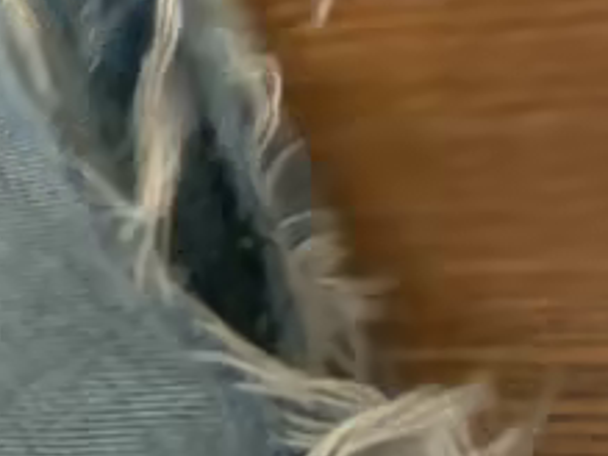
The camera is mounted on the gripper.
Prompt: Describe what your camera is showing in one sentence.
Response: A close, blurry view of worn blue denim with loose pale threads along its ragged edge, lying against a brown wood-grain surface.

Prompt: Say the depth of the surface at (165, 34). Measure in cm. Use a full sentence.
Response: From where the picture was taken, the surface at (165, 34) is about 10 cm away.

Prompt: the depth at the frayed leg hem located at (381, 454), in cm? Use a full sentence.
Response: Looking through the camera, the frayed leg hem located at (381, 454) is about 10 cm away.

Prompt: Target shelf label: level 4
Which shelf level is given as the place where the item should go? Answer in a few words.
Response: Level 4

Prompt: What is the true 3D distance from the surface at (126, 143) to the surface at (412, 312), in cm? Use a full sentence.
Response: A string stretched from the surface at (126, 143) to the surface at (412, 312) would measure 4 cm.

Prompt: What depth does the camera see the surface at (412, 312) at, in cm? Use a full sentence.
Response: The depth of the surface at (412, 312) is 11 cm.

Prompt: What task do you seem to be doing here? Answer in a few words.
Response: Possibly handling a denim garment

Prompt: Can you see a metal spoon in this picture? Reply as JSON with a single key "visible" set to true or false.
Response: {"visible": false}

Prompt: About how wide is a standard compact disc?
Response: A standard compact disc is about 12 centimetres across.

